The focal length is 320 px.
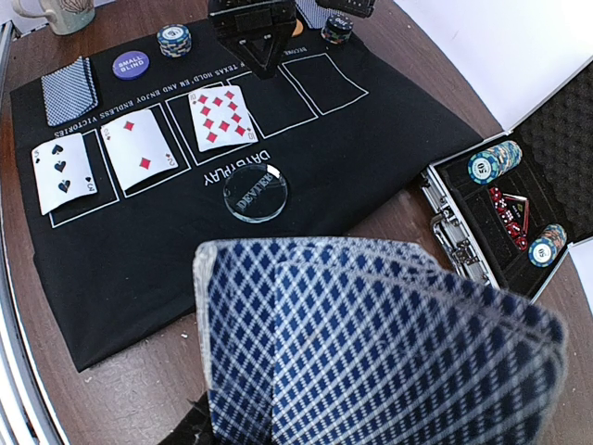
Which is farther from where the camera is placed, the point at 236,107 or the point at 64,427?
the point at 236,107

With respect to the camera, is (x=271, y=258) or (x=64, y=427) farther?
(x=64, y=427)

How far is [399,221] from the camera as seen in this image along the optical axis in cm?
32.9

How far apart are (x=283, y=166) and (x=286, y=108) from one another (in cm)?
7.7

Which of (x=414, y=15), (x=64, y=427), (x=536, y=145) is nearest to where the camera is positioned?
(x=64, y=427)

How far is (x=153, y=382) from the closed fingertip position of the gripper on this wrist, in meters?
0.198

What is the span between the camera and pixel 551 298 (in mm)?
352

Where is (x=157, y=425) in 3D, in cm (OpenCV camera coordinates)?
(-12.1, 17.4, 20.8)

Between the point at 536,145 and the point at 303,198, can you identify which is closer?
the point at 303,198

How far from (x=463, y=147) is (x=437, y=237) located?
0.107m

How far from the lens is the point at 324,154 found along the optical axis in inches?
12.73

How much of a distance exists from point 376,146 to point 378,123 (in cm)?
3.5

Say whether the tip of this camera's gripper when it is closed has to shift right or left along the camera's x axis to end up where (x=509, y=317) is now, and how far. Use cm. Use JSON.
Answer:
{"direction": "right", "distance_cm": 3.1}

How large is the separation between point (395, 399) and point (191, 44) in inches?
16.59

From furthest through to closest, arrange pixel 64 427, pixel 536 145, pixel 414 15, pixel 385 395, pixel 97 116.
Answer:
pixel 414 15 > pixel 536 145 > pixel 97 116 > pixel 64 427 > pixel 385 395

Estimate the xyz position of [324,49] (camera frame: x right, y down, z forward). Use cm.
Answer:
(3.3, -23.8, 39.7)

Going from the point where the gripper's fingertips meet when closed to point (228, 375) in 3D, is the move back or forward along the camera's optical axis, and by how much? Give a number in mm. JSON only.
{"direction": "back", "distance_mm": 30}

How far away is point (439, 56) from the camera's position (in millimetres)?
474

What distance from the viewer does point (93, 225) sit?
24.1cm

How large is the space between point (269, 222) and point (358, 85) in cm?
22.1

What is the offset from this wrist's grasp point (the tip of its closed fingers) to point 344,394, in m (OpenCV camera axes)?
(0.007, -0.018, -0.033)

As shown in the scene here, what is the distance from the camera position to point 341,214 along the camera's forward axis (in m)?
0.287

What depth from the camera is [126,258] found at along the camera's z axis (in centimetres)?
24.1

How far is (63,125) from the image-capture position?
26.6 centimetres

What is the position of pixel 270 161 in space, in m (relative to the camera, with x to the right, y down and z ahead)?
(-0.032, -0.059, 0.314)

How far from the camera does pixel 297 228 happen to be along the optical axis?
11.19 inches

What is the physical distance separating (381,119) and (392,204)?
9.9 centimetres
